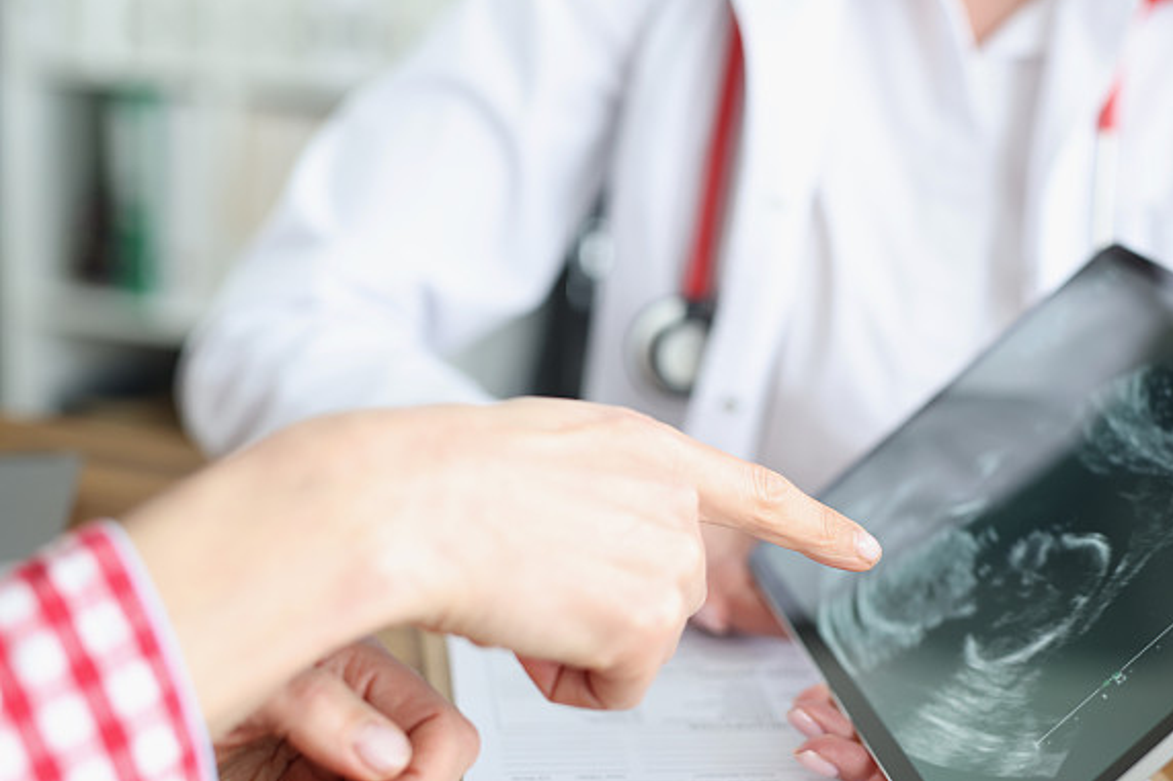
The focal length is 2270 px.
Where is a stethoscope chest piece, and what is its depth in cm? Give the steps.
Position in the image: (669, 343)
Opposite edges: (661, 390), (677, 296)
Size in the image = √((677 - 661)² + (390 - 296)²) = 95 px
Physical size ≈ 4.4 cm
Depth = focal length · physical size / size in the image = 2270 · 4.4 / 95 = 105.1 cm
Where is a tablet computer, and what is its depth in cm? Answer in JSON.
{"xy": [1104, 554], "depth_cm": 65.4}
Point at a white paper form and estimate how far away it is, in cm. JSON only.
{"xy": [694, 779], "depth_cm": 67.7}
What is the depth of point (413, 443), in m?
0.542
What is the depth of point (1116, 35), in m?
1.000
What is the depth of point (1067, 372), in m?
0.747
